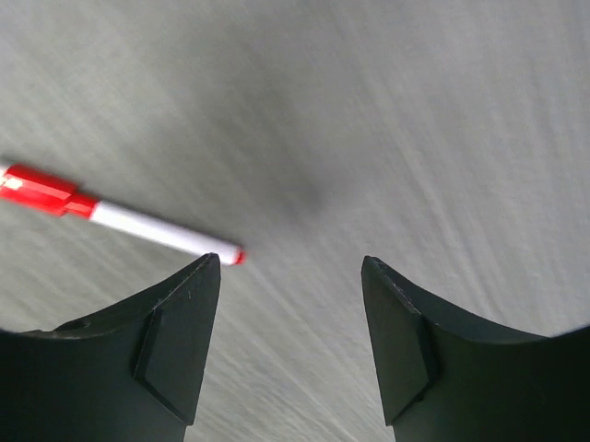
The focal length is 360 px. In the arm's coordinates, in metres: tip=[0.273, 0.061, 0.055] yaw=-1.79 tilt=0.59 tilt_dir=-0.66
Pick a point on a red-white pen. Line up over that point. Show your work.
Red-white pen: pixel (40, 191)
Going straight down, the gripper lands at: (268, 228)
Error right in the image ≈ -0.096 m
Error up in the image ≈ 0.029 m
Image right, in the arm's axes = (cos(yaw), sin(yaw)) = (cos(-1.79), sin(-1.79)) = (-0.217, -0.976)
Image up, in the arm's axes = (-sin(yaw), cos(yaw)) = (0.976, -0.217)
Move = error right · image right + error up · image up = -0.096 · (-0.217, -0.976) + 0.029 · (0.976, -0.217) = (0.049, 0.087) m
New position = tip + move = (0.273, 0.061) + (0.049, 0.087) = (0.322, 0.148) m
Distance to move = √(0.049² + 0.087²) = 0.100 m
Already lined up (within 0.02 m)? 0.100 ≥ 0.02, so no
